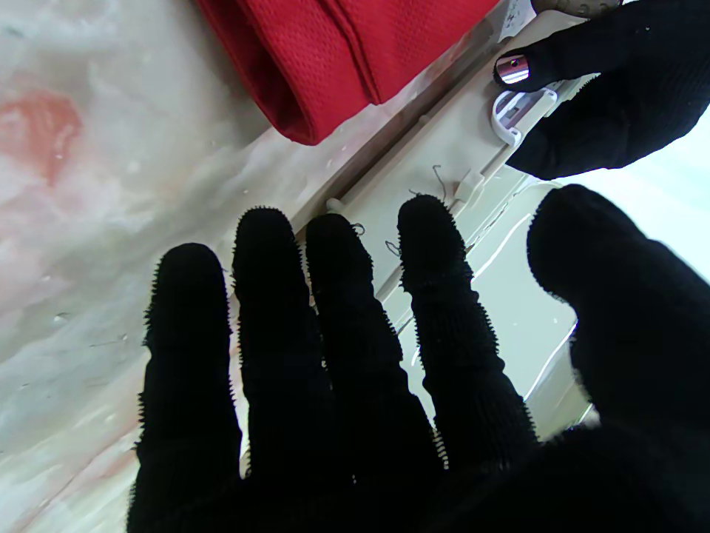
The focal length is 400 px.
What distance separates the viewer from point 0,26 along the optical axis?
80mm

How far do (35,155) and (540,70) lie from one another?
0.197m

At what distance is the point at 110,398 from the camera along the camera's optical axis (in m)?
0.204

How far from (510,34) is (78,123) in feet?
0.956

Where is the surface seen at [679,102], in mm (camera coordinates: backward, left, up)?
(-181, -155, 78)

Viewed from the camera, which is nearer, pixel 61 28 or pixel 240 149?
pixel 61 28

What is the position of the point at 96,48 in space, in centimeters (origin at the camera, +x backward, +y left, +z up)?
(-9.5, 5.8, 5.0)

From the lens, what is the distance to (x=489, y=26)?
0.255m

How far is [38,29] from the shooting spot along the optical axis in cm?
8.5

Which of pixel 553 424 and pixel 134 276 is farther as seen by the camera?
pixel 553 424

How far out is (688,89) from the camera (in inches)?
6.98

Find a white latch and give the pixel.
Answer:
[515, 114]

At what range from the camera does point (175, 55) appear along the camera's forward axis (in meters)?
0.111

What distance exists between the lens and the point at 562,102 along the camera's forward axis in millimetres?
211

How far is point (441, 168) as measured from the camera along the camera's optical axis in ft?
0.722

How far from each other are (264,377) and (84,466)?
8.13 inches

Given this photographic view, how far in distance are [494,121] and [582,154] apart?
0.049m

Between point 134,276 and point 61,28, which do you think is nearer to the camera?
point 61,28
